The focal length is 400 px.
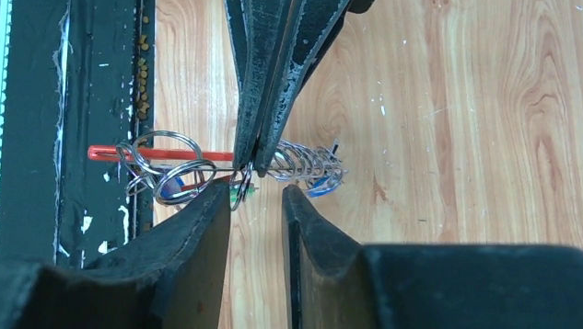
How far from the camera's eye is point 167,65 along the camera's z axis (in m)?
0.360

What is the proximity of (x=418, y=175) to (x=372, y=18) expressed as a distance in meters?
0.153

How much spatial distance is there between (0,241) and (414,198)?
1.216 ft

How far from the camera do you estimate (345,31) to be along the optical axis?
371mm

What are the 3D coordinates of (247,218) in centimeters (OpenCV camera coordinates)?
(-4.0, 4.8, 35.4)

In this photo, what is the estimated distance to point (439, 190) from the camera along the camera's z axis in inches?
14.42

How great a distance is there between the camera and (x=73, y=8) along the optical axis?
14.00 inches

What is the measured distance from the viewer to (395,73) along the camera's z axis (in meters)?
0.371

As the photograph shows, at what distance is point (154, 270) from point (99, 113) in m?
0.328

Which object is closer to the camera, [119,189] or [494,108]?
[119,189]

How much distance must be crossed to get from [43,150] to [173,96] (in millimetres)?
126

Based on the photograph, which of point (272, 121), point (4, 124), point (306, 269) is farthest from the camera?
point (4, 124)

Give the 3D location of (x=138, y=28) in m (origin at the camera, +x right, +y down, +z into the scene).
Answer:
(-0.145, -0.129, 0.361)

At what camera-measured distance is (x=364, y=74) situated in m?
0.370

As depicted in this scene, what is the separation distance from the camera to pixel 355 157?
1.193 feet

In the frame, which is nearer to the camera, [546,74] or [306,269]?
[306,269]

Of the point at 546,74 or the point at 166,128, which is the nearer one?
the point at 166,128

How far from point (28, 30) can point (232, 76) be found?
19.8 centimetres

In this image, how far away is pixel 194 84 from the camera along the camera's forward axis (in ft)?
1.180

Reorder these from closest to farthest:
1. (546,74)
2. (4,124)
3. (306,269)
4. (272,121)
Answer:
1. (306,269)
2. (272,121)
3. (4,124)
4. (546,74)

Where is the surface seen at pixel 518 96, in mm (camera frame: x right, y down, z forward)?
(213, -65, 377)

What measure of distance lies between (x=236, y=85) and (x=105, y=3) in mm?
150

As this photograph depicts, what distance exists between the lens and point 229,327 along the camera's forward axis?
347 mm
